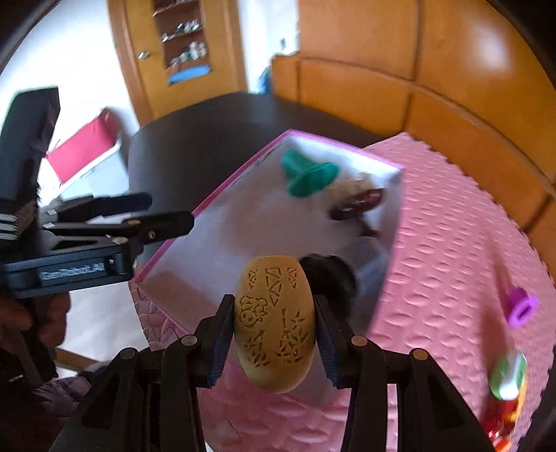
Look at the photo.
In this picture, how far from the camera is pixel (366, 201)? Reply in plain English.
Its depth is about 6.9 in.
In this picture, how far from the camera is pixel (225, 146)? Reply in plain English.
Its depth is about 16.6 in.
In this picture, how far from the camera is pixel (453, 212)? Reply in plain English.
Its depth is about 9.4 in.
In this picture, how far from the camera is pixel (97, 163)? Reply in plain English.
Its depth is about 38.4 in.
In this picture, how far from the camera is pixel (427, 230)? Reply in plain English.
Its depth is about 8.7 in.
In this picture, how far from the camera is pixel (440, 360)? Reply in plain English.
Its depth is about 5.3 in.
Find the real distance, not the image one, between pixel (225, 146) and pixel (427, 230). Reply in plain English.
Looks like 16.1 in.
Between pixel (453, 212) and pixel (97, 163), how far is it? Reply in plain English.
My estimate is 65.8 in.
